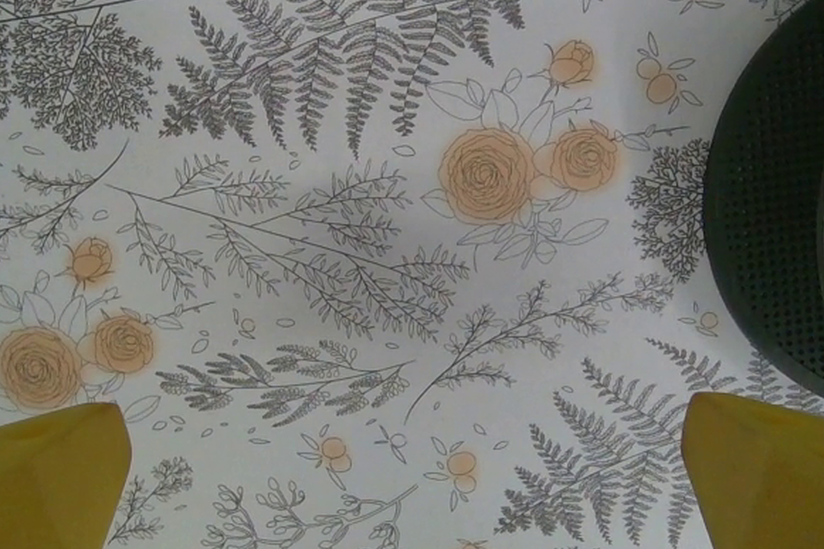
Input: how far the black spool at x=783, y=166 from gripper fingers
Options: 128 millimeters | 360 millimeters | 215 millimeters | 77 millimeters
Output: 215 millimeters
